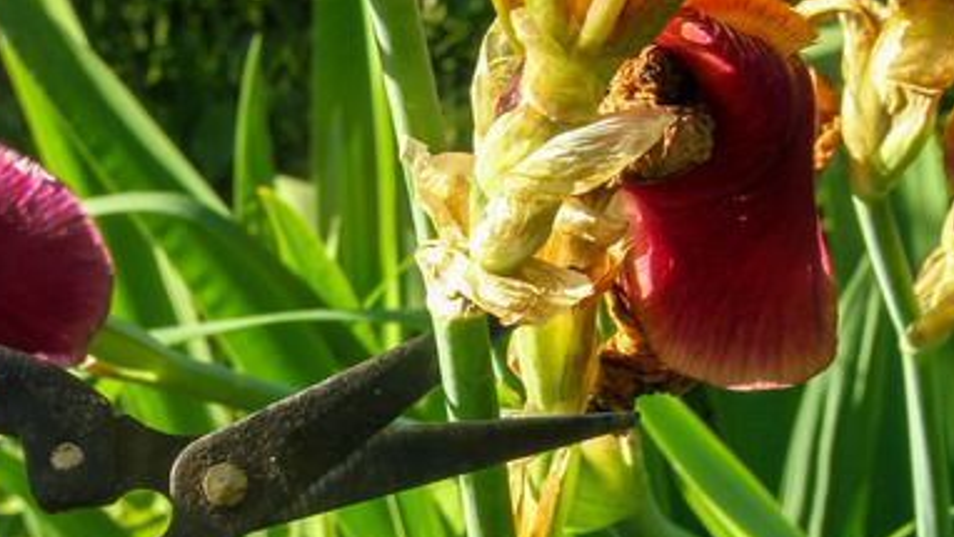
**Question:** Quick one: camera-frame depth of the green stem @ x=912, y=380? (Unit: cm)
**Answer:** Around 49.6 cm.

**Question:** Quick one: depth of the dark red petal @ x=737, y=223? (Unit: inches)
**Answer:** Close to 16.0 in.

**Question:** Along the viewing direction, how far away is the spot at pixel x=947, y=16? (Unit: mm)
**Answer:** Roughly 423 mm.

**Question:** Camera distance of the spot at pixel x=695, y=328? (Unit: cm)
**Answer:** 40.3 cm from the camera.

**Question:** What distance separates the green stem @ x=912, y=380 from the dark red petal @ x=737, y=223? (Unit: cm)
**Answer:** Estimated: 11.1 cm.

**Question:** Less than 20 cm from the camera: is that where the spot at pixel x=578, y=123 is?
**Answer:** no

